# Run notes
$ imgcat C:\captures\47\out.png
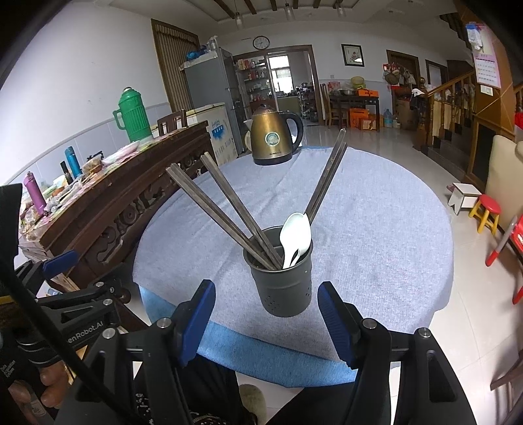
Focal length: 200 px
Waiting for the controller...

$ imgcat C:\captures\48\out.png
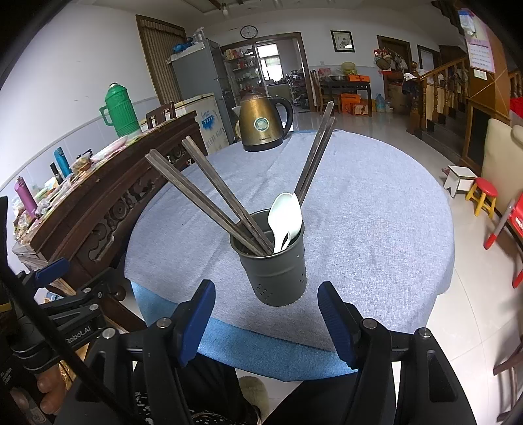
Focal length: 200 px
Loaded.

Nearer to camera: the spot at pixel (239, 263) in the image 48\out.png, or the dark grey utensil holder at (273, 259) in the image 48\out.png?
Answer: The dark grey utensil holder at (273, 259) in the image 48\out.png.
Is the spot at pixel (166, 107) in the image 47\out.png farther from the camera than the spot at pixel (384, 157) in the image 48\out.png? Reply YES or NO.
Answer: YES.
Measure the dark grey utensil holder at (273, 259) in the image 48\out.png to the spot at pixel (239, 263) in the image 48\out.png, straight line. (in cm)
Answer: 14.3 centimeters.
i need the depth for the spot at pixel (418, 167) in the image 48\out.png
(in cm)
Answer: 43.0 centimeters.
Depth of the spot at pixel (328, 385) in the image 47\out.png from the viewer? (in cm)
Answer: 18.0 centimeters.
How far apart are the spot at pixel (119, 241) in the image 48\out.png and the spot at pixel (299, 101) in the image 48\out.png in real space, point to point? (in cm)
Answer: 482.7 centimeters.
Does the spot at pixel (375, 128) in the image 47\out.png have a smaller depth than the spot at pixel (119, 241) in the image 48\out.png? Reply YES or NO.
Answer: NO.
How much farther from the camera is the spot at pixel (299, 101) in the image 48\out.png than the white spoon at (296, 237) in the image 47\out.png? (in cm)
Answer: 376.4 centimeters.
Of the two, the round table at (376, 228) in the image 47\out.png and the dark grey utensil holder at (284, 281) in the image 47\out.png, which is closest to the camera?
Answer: The dark grey utensil holder.
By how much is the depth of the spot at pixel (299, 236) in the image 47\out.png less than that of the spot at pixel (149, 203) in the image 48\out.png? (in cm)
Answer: 35.9 centimeters.
